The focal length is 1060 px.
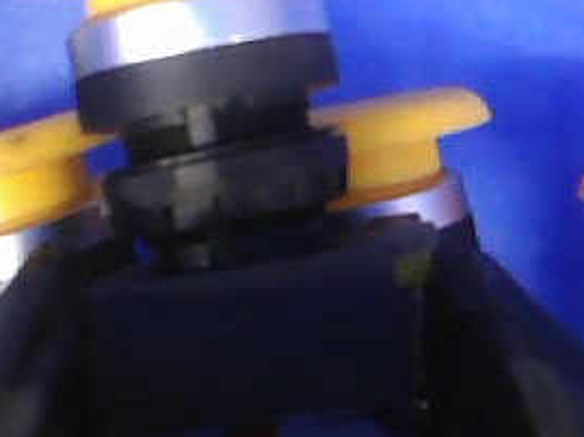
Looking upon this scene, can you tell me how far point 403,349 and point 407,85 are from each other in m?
0.068

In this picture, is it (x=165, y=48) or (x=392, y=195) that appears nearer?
(x=165, y=48)

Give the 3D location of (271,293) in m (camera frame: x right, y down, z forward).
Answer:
(-0.002, 0.007, 0.106)

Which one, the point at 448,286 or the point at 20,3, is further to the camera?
the point at 20,3

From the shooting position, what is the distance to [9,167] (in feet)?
0.418

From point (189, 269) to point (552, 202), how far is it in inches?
3.06

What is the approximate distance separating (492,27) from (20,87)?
0.243 ft

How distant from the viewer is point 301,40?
112 millimetres

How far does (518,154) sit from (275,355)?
75 mm

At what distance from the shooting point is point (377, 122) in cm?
13.3

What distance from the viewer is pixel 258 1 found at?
10.9 cm

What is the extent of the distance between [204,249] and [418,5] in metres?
0.073

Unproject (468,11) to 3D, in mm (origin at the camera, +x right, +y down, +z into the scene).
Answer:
(28, -33, 166)

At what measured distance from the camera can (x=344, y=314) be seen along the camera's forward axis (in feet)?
0.347

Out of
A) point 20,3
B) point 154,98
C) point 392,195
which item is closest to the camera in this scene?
point 154,98

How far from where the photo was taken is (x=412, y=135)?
0.134 m

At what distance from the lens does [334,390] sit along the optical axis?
4.22 inches

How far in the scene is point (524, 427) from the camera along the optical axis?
91mm

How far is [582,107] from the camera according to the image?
0.168 m

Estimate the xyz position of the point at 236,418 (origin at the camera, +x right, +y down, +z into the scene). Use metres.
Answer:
(-0.005, 0.019, 0.107)

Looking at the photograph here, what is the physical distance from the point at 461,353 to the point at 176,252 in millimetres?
30

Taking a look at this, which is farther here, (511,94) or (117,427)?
(511,94)

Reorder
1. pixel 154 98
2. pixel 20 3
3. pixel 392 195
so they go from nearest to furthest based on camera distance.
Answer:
pixel 154 98
pixel 392 195
pixel 20 3
